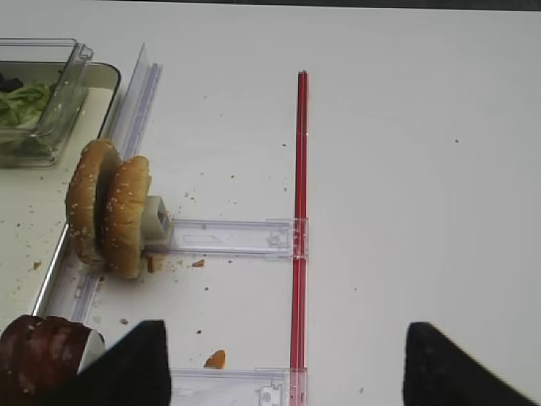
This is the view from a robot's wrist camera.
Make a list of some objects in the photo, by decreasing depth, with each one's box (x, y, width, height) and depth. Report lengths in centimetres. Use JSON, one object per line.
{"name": "clear plastic rail", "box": [110, 45, 52, 115], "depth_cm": 48.4}
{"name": "clear plastic rail", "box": [144, 219, 163, 40], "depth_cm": 41.2}
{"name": "sesame burger bun", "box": [66, 139, 55, 129], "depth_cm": 33.7}
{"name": "sesame burger bun", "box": [102, 156, 49, 122], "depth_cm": 33.7}

